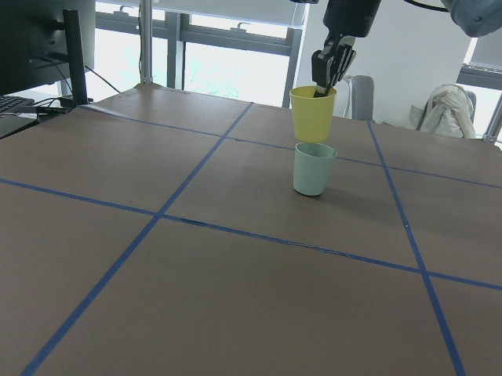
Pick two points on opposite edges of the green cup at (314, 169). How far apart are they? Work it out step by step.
Physical size: about 7.0 cm
Edge pixels: (293, 168), (331, 171)
Apparent size = sqrt((331 - 293)^2 + (171 - 168)^2) = 38 px
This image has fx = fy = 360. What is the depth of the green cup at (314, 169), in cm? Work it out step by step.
Distance = focal length * physical size / apparent size = 360 * 7.0 / 38 = 66.3 cm
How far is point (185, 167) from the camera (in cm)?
72.1
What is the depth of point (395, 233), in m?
0.602
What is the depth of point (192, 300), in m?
0.414
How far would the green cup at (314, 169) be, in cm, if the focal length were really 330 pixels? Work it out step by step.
Distance = focal length * physical size / apparent size = 330 * 7.0 / 38 = 60.8 cm
